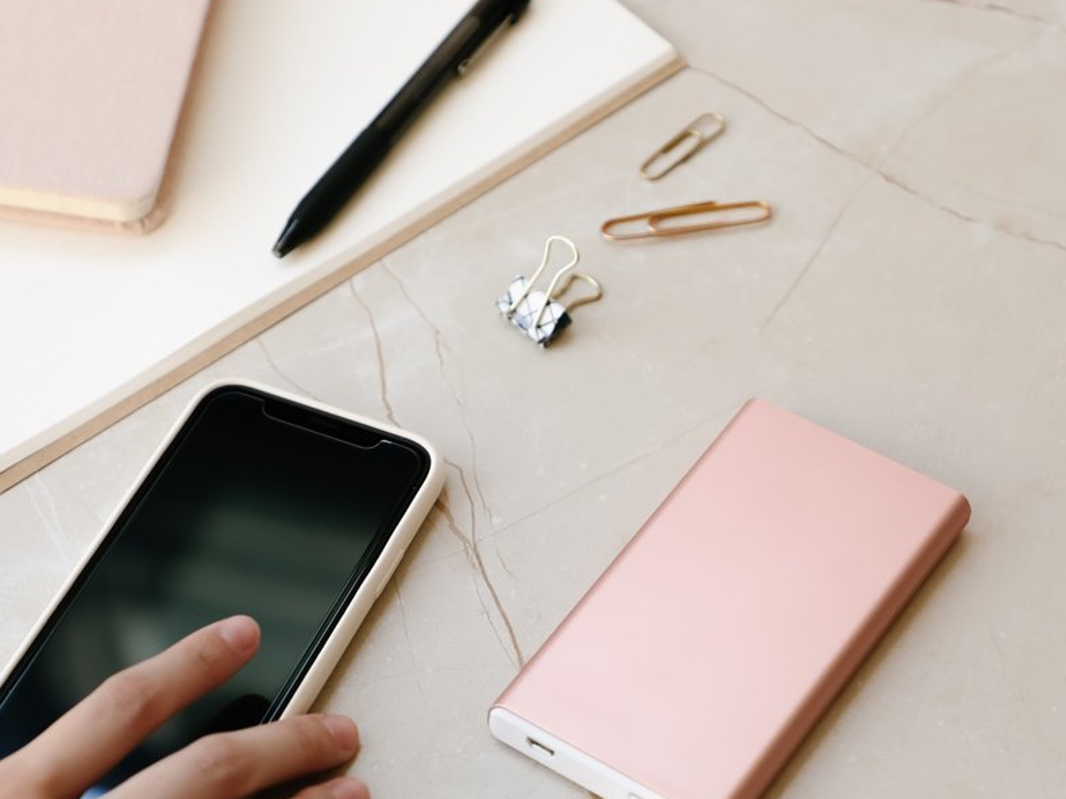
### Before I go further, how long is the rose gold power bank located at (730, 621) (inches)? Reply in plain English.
4.9 inches end to end.

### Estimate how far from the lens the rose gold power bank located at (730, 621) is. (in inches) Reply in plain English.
That's 23.6 inches.

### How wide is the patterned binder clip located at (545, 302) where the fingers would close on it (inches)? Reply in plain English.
It's about 0.8 inches across.

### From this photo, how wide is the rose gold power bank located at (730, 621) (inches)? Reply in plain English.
Something like 2.8 inches.

